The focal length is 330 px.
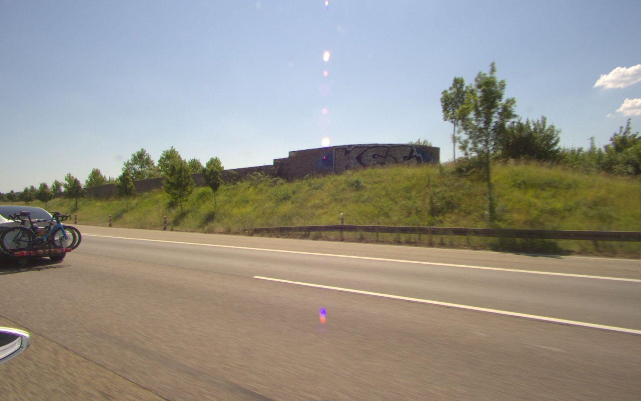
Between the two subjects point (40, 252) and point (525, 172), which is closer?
point (40, 252)

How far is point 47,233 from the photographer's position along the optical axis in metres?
8.20

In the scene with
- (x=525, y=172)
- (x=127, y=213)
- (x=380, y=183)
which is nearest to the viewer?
(x=525, y=172)

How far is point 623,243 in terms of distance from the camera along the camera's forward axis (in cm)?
1072

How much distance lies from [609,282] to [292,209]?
18539 mm

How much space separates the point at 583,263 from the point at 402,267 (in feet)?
18.1

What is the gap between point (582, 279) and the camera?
7223mm

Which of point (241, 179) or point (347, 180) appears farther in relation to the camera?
point (241, 179)

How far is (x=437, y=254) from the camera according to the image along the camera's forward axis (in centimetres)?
1130

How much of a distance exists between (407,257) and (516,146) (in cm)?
1845

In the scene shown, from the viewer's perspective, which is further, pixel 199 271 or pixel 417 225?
pixel 417 225

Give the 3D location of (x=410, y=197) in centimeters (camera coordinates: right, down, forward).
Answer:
(538, -54, 1977)

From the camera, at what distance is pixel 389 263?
9.34 m

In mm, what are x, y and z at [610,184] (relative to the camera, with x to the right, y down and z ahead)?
(13939, -1003, 15780)

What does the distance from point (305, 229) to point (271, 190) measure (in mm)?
10966

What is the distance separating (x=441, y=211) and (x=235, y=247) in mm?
10991

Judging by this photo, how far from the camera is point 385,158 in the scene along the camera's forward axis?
26.9 meters

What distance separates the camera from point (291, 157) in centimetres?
3066

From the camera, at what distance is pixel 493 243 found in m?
12.7

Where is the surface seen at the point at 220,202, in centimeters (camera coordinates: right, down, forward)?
(-959, -42, 3114)

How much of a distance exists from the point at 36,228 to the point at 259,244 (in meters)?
7.78

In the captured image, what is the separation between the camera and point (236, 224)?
24.9 metres

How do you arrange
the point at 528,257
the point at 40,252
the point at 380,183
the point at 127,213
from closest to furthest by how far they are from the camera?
the point at 40,252 → the point at 528,257 → the point at 380,183 → the point at 127,213
